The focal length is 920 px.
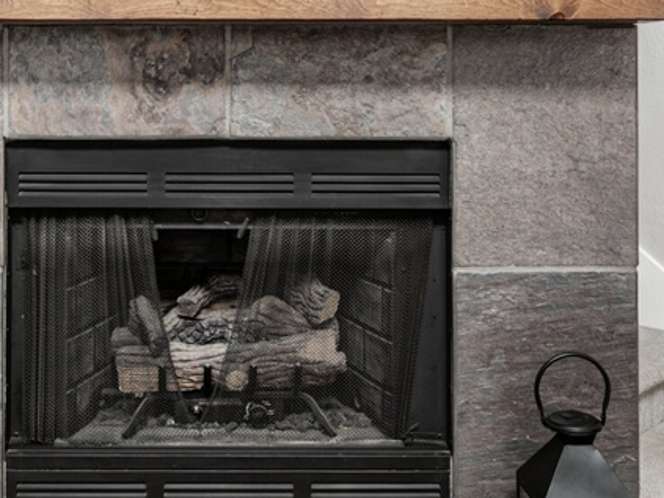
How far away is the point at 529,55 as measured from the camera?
1792 millimetres

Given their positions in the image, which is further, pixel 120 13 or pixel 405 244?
pixel 405 244

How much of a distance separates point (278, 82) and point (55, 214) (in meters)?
0.51

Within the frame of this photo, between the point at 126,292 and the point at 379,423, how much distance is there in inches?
22.2

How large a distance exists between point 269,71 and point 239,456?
746mm

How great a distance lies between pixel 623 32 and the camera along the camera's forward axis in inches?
71.2

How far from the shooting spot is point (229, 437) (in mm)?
1881

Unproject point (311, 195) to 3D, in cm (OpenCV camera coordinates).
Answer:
(-4, -11, 181)

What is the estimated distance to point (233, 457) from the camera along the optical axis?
1839 mm

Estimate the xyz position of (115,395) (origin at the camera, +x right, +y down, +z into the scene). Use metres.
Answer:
(-0.44, 0.29, 1.87)

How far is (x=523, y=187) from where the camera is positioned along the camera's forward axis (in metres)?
1.82

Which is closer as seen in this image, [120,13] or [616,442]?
[120,13]

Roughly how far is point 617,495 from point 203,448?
0.74 meters

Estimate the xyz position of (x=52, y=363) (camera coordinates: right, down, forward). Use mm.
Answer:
(-550, 224, 1798)

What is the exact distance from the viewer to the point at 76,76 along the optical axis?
5.57ft

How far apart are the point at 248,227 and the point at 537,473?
26.9 inches

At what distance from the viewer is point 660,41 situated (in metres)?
2.95

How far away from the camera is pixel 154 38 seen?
171cm

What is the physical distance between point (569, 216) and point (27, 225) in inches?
41.1

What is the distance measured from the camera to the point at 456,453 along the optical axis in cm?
187

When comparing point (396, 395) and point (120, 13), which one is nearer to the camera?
point (120, 13)
